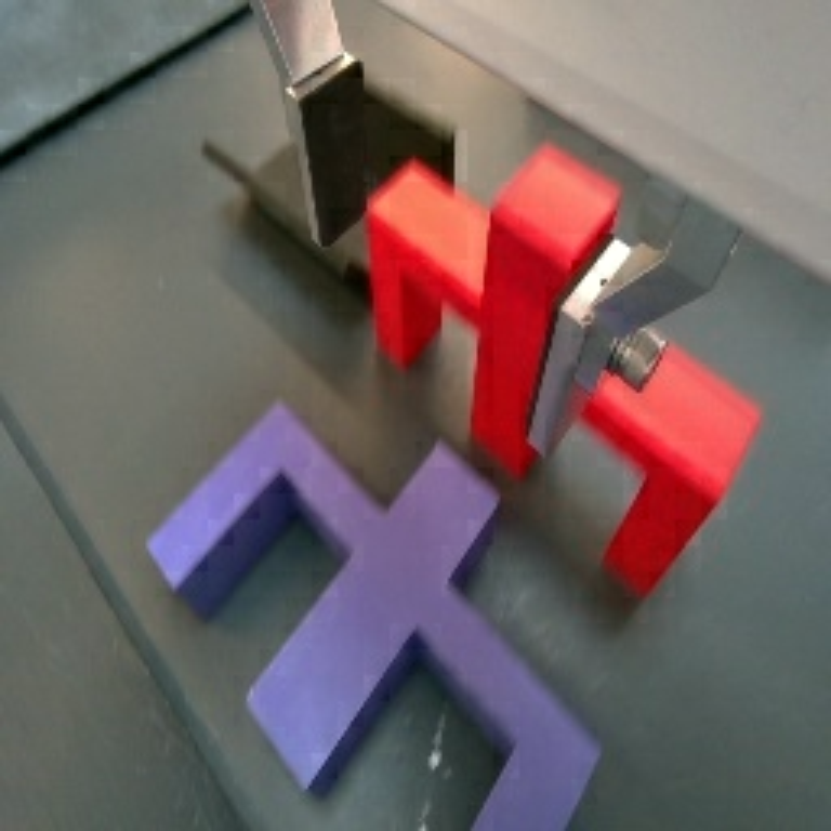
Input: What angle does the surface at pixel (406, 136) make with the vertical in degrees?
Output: 1°
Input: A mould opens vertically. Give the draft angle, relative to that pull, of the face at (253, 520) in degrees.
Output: 2°
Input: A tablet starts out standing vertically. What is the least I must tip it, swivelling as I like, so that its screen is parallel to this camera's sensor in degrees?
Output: 55°
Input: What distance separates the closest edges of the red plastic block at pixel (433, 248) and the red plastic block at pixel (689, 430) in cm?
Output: 1.8 centimeters
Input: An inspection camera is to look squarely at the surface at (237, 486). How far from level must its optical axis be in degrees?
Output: 89°
